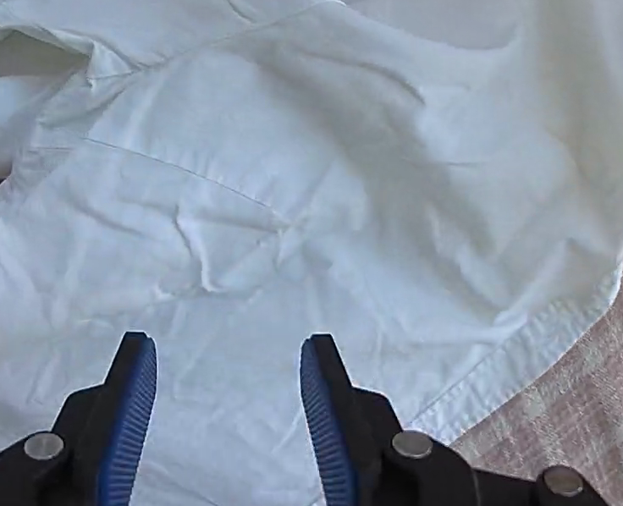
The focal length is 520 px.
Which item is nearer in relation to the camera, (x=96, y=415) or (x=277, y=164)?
(x=96, y=415)

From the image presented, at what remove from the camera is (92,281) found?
0.19 metres

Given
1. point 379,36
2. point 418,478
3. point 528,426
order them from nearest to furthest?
point 418,478
point 379,36
point 528,426

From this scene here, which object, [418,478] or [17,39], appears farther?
[17,39]

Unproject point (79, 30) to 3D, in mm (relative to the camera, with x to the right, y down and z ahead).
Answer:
(-91, -89, 179)

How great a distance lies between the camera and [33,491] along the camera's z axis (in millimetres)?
64

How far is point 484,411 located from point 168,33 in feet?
0.75

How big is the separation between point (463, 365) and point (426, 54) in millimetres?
145

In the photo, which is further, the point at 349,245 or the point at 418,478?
the point at 349,245

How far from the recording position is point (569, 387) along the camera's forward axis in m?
0.26

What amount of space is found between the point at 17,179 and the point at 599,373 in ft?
1.01

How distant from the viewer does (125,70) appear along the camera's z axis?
0.18m

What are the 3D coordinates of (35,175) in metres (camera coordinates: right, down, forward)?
(-0.105, -0.029, 0.178)

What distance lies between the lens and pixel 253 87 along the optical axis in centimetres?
18.7

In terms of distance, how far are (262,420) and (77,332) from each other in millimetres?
93

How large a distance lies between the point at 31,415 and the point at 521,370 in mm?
242

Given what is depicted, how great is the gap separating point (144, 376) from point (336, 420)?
0.04 m

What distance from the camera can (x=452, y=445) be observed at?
0.25 metres

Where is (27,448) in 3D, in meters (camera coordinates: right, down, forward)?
(-0.045, 0.033, 0.072)

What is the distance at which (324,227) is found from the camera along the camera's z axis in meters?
0.21

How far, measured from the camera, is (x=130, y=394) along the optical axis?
0.09m

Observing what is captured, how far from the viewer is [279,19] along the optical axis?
17.9 centimetres

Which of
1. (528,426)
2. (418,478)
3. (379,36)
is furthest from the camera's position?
(528,426)
